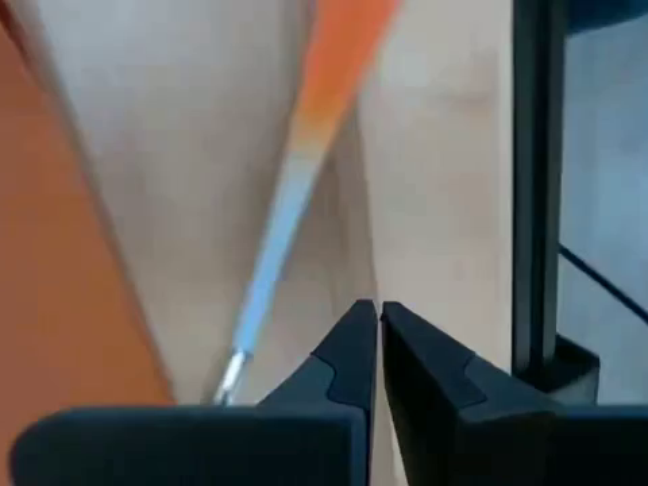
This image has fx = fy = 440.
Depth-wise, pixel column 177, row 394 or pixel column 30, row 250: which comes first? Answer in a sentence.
Pixel column 30, row 250 is the nearer one.

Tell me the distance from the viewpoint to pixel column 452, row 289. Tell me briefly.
Roughly 15.1 cm.

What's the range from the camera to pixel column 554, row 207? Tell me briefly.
About 15.8 cm.

